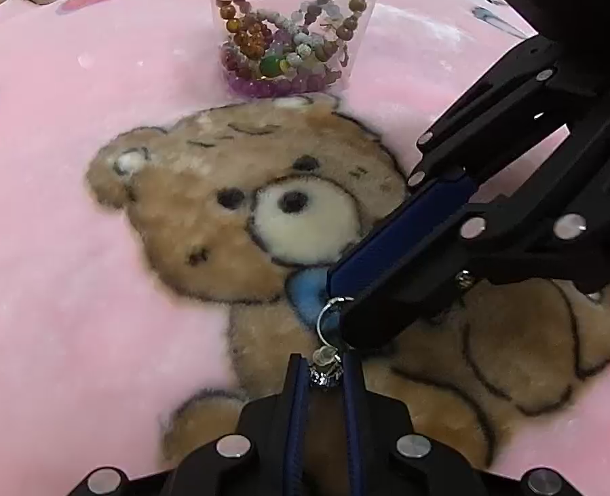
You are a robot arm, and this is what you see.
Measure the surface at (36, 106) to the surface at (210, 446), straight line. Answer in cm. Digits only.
22.7
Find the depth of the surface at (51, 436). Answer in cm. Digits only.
10.3
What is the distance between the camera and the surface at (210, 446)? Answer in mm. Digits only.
76
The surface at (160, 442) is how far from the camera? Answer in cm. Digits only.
10.5
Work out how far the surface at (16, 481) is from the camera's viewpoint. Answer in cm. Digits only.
9.2
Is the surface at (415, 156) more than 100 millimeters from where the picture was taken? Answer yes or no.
Yes
